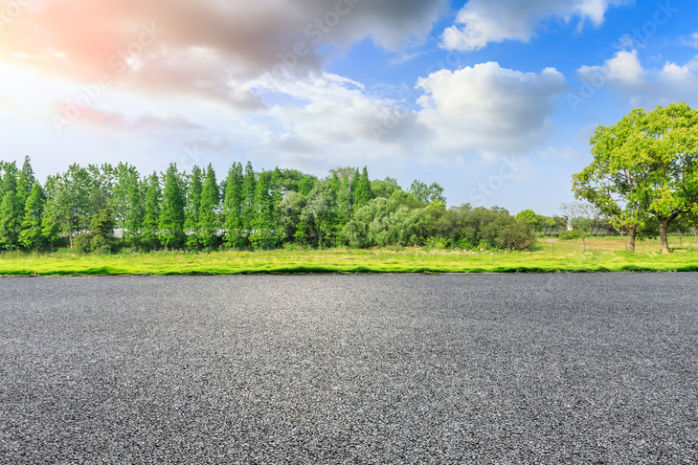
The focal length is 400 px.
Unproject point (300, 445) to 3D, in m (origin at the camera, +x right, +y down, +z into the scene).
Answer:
(-0.32, 1.44, 2.65)

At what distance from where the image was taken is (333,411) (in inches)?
124

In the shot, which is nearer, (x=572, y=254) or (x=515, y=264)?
(x=515, y=264)

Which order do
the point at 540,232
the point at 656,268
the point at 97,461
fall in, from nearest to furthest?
the point at 97,461
the point at 656,268
the point at 540,232

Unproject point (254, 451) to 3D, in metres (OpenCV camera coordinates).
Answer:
(-0.62, 1.44, 2.59)

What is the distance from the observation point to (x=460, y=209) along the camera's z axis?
35774 mm

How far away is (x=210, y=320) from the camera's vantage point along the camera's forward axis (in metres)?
6.42

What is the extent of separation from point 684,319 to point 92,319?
9729mm

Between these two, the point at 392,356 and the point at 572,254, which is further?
the point at 572,254

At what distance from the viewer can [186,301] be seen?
805cm

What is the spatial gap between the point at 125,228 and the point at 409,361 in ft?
161

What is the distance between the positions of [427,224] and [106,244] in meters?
31.3

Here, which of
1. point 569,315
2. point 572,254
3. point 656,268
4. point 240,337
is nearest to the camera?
point 240,337

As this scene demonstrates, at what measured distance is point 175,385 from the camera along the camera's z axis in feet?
12.2

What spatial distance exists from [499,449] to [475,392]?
929 millimetres

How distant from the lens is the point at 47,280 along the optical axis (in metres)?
11.2

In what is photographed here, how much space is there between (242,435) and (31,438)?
4.84 ft

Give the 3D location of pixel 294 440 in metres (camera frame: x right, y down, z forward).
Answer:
(-0.37, 1.44, 2.71)

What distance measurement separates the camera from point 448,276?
41.2 ft

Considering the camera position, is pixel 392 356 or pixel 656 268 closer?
pixel 392 356

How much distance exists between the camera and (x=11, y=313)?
22.9 ft

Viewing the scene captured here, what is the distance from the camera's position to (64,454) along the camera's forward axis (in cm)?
260

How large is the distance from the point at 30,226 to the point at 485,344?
53869mm
